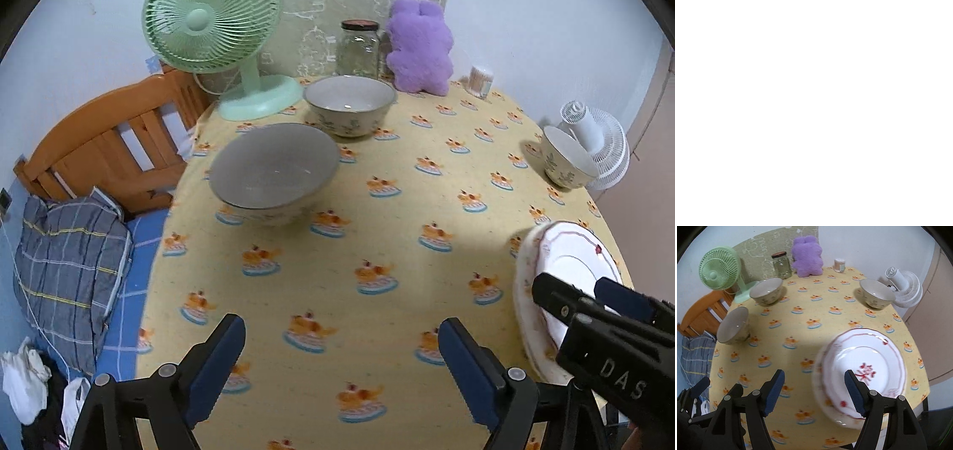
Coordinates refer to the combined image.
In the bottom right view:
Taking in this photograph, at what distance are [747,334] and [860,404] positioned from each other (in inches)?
11.94

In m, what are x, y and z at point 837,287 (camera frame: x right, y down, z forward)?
(0.096, -0.228, 0.377)

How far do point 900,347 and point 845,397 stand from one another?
0.231 m

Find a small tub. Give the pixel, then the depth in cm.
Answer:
[839, 265], 41.6 cm

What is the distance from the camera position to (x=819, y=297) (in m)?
0.351

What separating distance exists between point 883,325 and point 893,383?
0.632ft

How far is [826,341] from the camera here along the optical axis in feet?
0.872

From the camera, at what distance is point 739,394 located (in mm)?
109

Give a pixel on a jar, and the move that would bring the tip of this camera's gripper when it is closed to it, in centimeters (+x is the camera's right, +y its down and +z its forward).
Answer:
[782, 266], offset (-14.7, -39.5, 24.8)

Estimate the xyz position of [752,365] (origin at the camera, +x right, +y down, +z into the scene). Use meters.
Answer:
(-0.165, 0.057, 0.248)

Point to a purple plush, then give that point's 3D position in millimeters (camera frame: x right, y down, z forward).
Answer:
(807, 256), at (-30, -392, 351)

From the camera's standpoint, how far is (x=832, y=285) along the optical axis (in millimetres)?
387

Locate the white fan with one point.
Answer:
(904, 288)

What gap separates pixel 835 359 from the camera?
0.197m

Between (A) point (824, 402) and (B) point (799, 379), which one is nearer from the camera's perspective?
(A) point (824, 402)

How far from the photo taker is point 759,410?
2.29 inches

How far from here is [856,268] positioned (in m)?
0.510

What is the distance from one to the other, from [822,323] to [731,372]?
1.013 ft

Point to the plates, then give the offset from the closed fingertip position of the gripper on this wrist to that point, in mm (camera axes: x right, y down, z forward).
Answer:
(863,369), offset (101, 16, 70)

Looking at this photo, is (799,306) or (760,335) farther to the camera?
(799,306)

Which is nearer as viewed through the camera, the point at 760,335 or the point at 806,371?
the point at 806,371

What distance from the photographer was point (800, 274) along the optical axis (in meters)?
0.422
